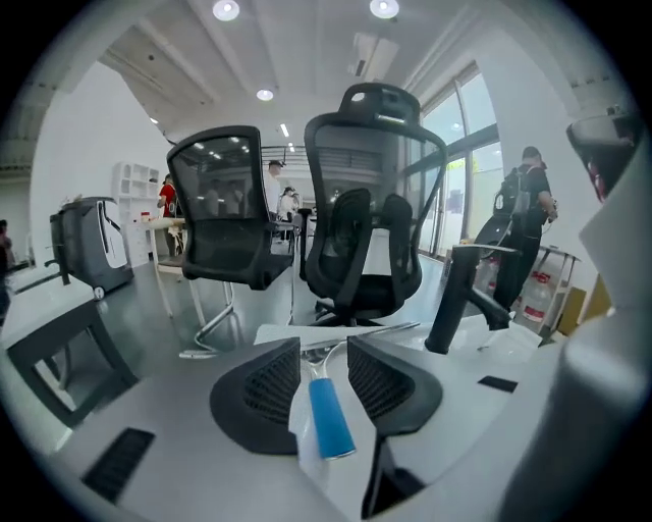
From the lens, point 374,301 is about 53.3 centimeters away.
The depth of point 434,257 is 339.6 centimeters.
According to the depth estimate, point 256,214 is 55.1 centimeters from the camera.
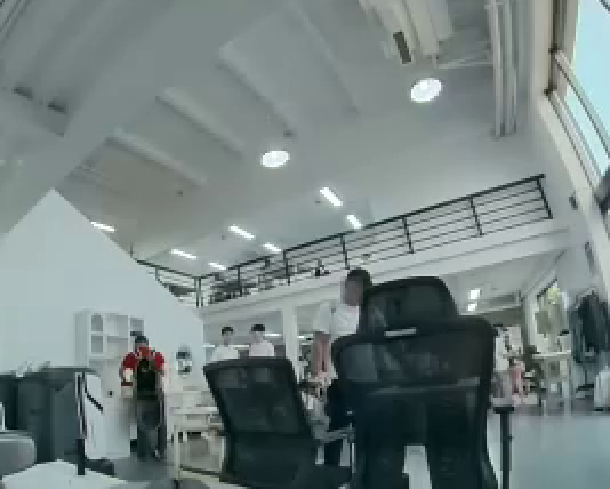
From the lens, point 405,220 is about 655.8 centimeters away.
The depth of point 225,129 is 656.2 centimeters.
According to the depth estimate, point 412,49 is 471.8 centimeters from the camera.
